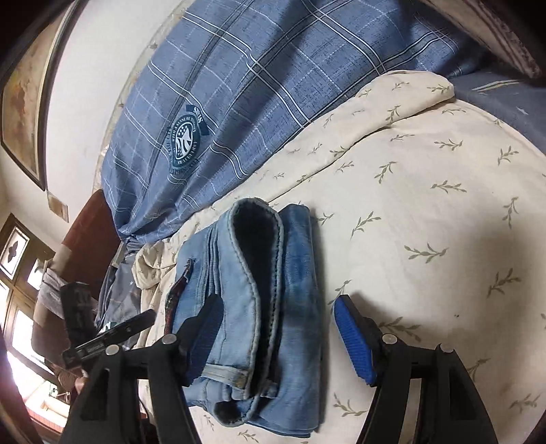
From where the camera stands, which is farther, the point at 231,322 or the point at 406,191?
the point at 231,322

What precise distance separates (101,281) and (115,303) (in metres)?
0.427

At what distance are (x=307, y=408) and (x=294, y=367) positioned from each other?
0.107 ft

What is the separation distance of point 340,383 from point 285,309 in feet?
0.220

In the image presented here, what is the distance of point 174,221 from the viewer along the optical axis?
1.806ft

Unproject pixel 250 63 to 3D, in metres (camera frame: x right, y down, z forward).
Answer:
(-0.044, -0.301, 0.261)

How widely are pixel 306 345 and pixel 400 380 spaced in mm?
86

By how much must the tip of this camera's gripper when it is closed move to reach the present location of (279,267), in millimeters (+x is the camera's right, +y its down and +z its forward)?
(2, -15, 34)

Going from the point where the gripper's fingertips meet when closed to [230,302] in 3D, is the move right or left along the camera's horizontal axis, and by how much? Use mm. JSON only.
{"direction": "left", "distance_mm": 38}

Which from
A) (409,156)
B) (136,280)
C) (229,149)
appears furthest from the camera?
(136,280)

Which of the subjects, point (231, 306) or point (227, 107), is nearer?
point (231, 306)

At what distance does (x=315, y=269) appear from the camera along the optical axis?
16.2 centimetres

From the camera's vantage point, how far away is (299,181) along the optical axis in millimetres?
256

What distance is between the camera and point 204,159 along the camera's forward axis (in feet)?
1.313

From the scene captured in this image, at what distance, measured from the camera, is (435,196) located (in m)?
0.114

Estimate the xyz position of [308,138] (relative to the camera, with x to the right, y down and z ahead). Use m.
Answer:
(0.046, -0.148, 0.278)

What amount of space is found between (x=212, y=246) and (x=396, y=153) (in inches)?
7.55

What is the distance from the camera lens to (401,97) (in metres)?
0.159

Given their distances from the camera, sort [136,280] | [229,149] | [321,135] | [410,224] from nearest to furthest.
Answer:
[410,224]
[321,135]
[229,149]
[136,280]

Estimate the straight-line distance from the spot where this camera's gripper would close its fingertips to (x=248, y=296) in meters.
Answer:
0.030

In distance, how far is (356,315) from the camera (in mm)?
96

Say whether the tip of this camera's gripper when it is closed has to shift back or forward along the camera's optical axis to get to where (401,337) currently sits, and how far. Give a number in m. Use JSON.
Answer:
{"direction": "back", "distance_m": 0.035}

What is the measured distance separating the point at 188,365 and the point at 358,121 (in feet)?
0.863

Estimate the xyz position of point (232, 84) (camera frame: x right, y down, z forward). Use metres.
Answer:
(-0.082, -0.291, 0.308)

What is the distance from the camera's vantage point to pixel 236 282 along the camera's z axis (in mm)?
158

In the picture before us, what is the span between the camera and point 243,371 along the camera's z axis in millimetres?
116

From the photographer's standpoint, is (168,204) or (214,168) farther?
(168,204)
